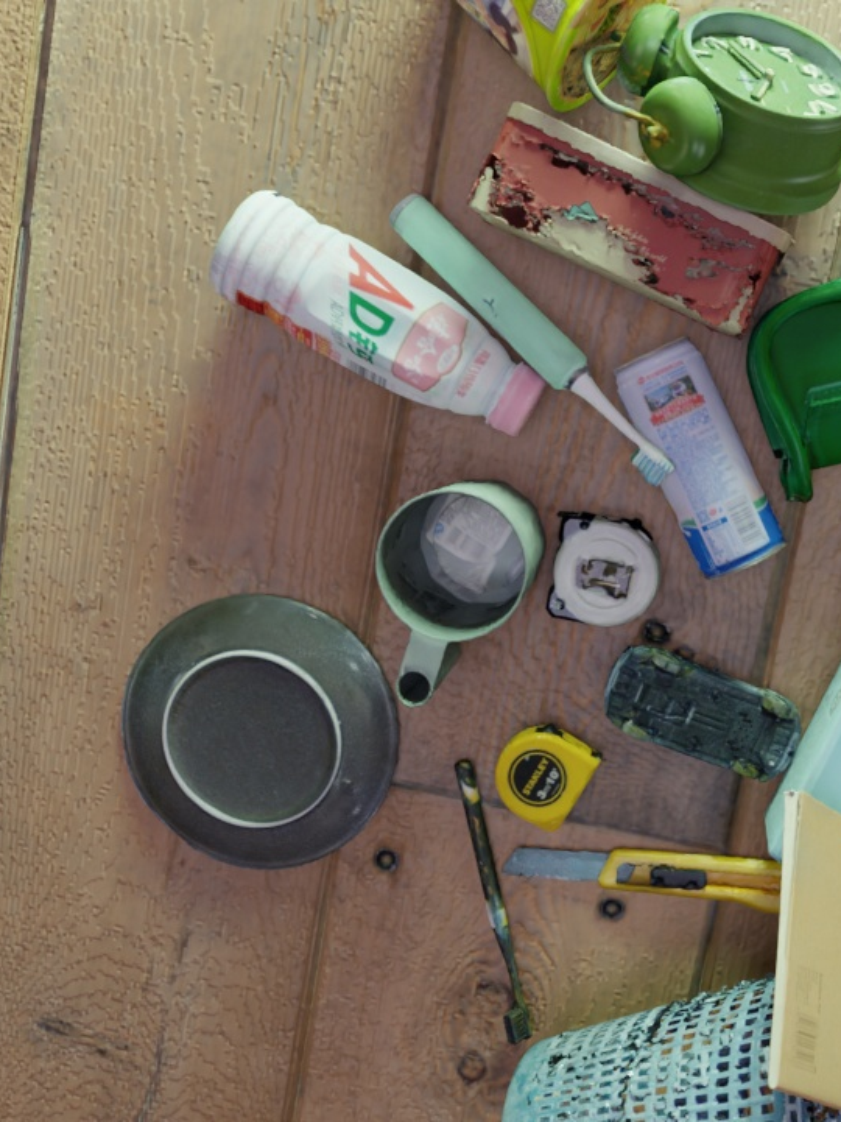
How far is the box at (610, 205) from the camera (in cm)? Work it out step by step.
Edge pixels: (489, 150), (768, 281)
Real size across the view ≈ 17.1 cm
Apparent size = sqrt((768 - 489)^2 + (281 - 150)^2) = 308 px
Focal length ≈ 1430 px
Distance = focal length * real size / apparent size = 1430 * 17.1 / 308 = 79.4 cm
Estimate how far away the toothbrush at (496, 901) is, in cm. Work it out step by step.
Edge pixels: (465, 758), (521, 1041)
Real size across the view ≈ 18.1 cm
Apparent size = sqrt((521 - 465)^2 + (1041 - 758)^2) = 288 px
Distance = focal length * real size / apparent size = 1430 * 18.1 / 288 = 89.9 cm
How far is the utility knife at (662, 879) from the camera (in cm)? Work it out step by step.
Edge pixels: (515, 849), (781, 888)
Real size across the view ≈ 16.6 cm
Apparent size = sqrt((781 - 515)^2 + (888 - 849)^2) = 269 px
Distance = focal length * real size / apparent size = 1430 * 16.6 / 269 = 88.2 cm
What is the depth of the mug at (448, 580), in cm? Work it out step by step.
Edge pixels: (425, 492), (424, 704)
Real size across the view ≈ 12.2 cm
Apparent size = sqrt((425 - 424)^2 + (704 - 492)^2) = 212 px
Distance = focal length * real size / apparent size = 1430 * 12.2 / 212 = 82.3 cm
